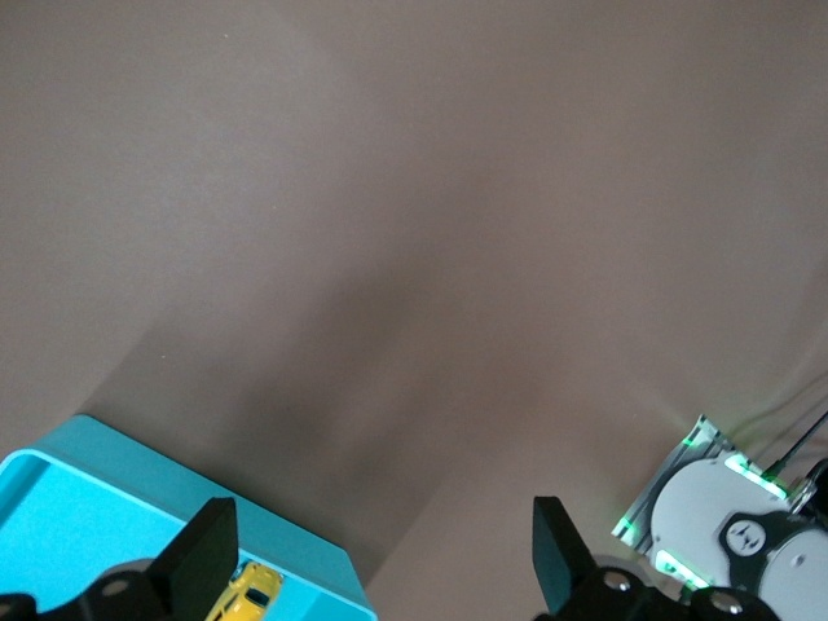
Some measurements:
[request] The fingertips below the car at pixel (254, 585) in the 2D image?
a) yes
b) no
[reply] b) no
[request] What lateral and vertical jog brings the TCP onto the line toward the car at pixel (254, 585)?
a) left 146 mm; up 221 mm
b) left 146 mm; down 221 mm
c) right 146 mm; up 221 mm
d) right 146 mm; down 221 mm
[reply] b) left 146 mm; down 221 mm
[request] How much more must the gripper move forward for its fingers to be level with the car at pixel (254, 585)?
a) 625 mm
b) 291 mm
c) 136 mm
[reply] b) 291 mm
